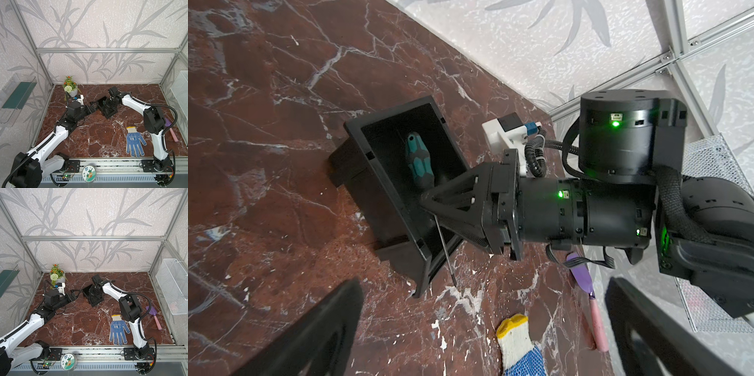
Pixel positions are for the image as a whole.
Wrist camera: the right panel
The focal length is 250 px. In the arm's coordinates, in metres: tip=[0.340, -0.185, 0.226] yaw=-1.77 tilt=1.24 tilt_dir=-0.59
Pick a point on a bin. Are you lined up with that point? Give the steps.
Bin: at (358, 130)
Where the gripper would land if lowered vertically: (291, 318)
Error right in the image ≈ -0.020 m (measured in the arm's xy plane; from this camera angle, the point appears right of the landing spot)
Error up in the image ≈ 0.133 m
Image right, in the arm's axes = (cos(yaw), sin(yaw)) = (cos(-1.77), sin(-1.77)) = (-0.198, -0.980)
Image up, in the arm's axes = (-sin(yaw), cos(yaw)) = (0.980, -0.198)
Move = error right * image right + error up * image up = -0.020 * (-0.198, -0.980) + 0.133 * (0.980, -0.198) = (0.134, -0.007) m
Target = tip + move = (0.340, -0.185) + (0.134, -0.007) = (0.474, -0.192) m
Distance to move = sqrt(0.134^2 + (-0.007)^2) = 0.134 m
Lined up (within 0.02 m)? 0.134 >= 0.02, so no
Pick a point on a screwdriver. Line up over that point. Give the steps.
Screwdriver: at (416, 160)
Where the gripper would land if lowered vertically: (291, 318)
Error right in the image ≈ 0.067 m
Error up in the image ≈ 0.158 m
Image right, in the arm's axes = (cos(yaw), sin(yaw)) = (cos(-1.77), sin(-1.77)) = (-0.198, -0.980)
Image up, in the arm's axes = (-sin(yaw), cos(yaw)) = (0.980, -0.198)
Move = error right * image right + error up * image up = 0.067 * (-0.198, -0.980) + 0.158 * (0.980, -0.198) = (0.142, -0.097) m
Target = tip + move = (0.340, -0.185) + (0.142, -0.097) = (0.482, -0.282) m
Distance to move = sqrt(0.142^2 + (-0.097)^2) = 0.172 m
Lined up before moving (within 0.02 m)? 0.172 >= 0.02, so no
